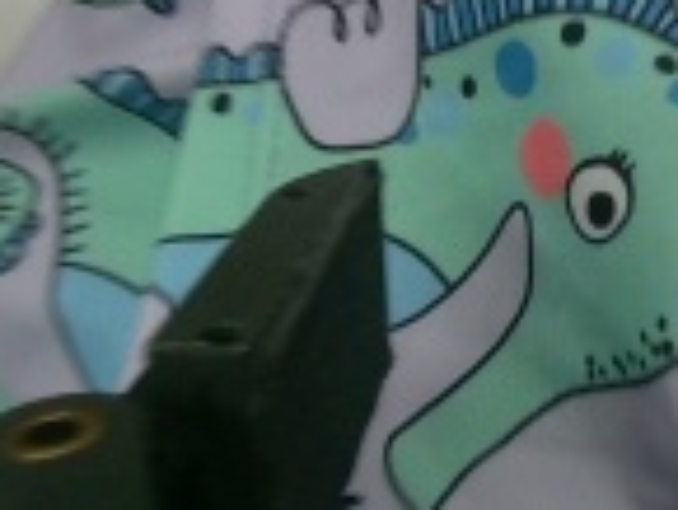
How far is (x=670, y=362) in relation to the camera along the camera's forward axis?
106mm

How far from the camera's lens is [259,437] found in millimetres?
71

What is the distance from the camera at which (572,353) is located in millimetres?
112

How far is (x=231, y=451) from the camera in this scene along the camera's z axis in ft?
0.24

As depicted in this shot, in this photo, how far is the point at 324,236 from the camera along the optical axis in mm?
88

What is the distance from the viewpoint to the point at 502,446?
0.11 metres

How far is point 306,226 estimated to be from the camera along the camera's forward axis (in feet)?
0.29

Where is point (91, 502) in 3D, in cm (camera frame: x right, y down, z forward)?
(-1.4, 1.4, 6.5)

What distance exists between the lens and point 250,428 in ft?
0.23

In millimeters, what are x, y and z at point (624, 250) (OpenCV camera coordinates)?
(36, 0, 126)

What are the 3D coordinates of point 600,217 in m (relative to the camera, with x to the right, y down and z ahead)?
(0.034, -0.005, 0.129)

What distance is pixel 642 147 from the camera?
5.03 inches
